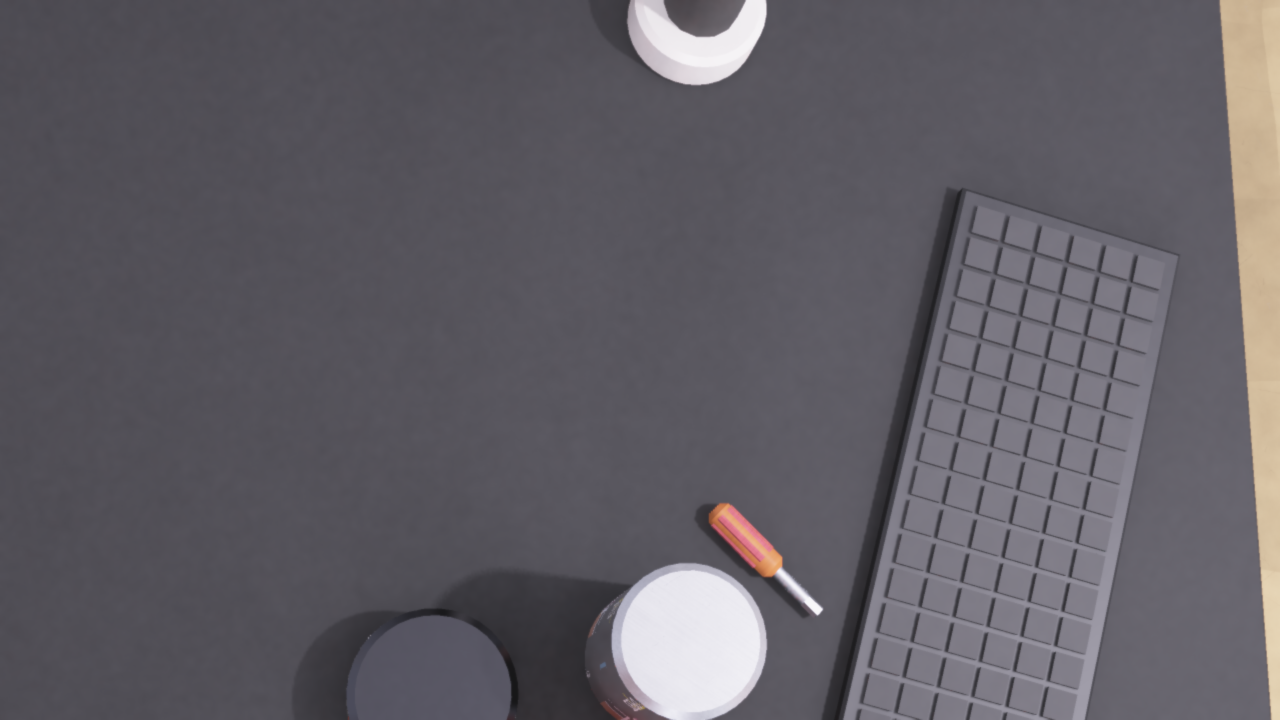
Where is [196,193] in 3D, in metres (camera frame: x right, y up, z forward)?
(-0.235, 0.088, 1.069)

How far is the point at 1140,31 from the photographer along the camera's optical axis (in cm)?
117.5

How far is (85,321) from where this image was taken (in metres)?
1.045

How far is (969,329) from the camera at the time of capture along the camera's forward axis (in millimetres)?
1100

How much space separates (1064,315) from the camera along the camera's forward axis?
43.70 inches

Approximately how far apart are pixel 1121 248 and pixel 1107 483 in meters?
0.134

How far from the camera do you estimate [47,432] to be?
3.379ft

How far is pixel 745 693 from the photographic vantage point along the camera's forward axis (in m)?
0.946

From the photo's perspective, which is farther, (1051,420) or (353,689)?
(1051,420)

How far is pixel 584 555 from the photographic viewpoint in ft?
3.469

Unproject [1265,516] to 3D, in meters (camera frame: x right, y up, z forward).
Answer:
(0.594, -0.149, 1.915)

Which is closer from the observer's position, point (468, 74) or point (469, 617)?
point (469, 617)

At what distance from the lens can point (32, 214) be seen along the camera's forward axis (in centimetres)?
105.4

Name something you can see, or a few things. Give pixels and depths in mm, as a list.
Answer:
- keyboard (1011,472): 1085 mm

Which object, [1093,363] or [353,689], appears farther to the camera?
[1093,363]

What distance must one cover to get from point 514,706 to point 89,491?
0.797ft

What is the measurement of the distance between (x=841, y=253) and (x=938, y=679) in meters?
0.238

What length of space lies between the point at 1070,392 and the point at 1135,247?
3.71 inches
